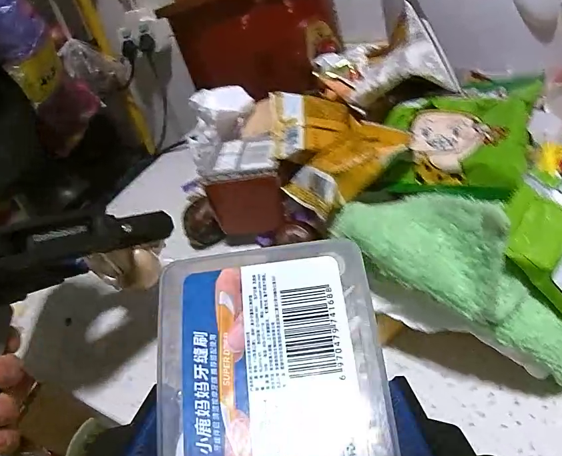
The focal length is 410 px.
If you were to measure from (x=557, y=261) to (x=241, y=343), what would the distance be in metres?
0.133

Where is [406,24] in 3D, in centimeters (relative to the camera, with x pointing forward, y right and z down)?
(24.3, 8.3, -14.0)

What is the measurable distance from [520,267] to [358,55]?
0.860 ft

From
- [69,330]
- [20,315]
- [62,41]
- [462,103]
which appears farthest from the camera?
[62,41]

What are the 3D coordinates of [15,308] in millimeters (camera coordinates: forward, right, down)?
(342, -266, 71)

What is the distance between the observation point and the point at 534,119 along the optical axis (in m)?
0.310

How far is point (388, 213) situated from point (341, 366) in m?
0.109

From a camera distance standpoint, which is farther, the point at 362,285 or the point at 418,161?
the point at 418,161

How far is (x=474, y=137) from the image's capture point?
202mm

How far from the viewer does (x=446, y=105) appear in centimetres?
23.6

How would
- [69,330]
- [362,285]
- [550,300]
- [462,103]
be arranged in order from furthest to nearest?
[69,330], [462,103], [550,300], [362,285]

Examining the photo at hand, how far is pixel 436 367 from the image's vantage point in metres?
0.190

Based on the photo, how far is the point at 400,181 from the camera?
226 millimetres

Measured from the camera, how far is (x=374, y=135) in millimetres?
243

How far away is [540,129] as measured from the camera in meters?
0.298

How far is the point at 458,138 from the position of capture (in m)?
0.208

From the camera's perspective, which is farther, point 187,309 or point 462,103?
point 462,103

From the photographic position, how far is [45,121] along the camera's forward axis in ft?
1.831

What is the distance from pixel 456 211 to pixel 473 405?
93 millimetres

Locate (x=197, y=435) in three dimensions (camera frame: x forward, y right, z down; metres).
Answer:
(0.086, -0.020, 0.048)

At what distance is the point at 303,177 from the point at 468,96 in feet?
0.402

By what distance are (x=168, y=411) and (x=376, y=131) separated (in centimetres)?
20.5

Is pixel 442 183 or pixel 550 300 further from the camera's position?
pixel 442 183
